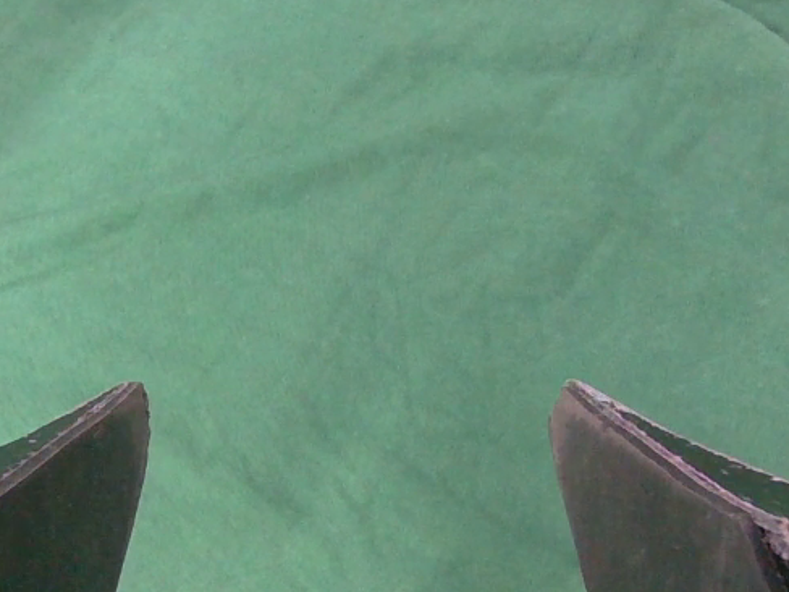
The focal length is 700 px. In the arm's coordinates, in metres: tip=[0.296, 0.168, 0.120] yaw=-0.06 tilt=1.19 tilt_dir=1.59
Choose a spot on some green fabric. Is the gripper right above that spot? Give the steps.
Green fabric: pixel (346, 180)
Spot straight below the gripper: (410, 448)
Gap right in the image ~ -0.023 m
Gap up in the image ~ 0.107 m
Image right, in the arm's axes = (cos(yaw), sin(yaw)) = (cos(-0.06), sin(-0.06)) = (0.998, -0.060)
Image up, in the arm's axes = (-sin(yaw), cos(yaw)) = (0.060, 0.998)
Move = gap right * image right + gap up * image up = -0.023 * (0.998, -0.060) + 0.107 * (0.060, 0.998) = (-0.017, 0.108) m
Target = tip + move = (0.296, 0.168) + (-0.017, 0.108) = (0.279, 0.276) m
Distance to move = sqrt((-0.017)**2 + 0.108**2) = 0.109 m
Lined up (within 0.02 m)? 0.109 >= 0.02, so no
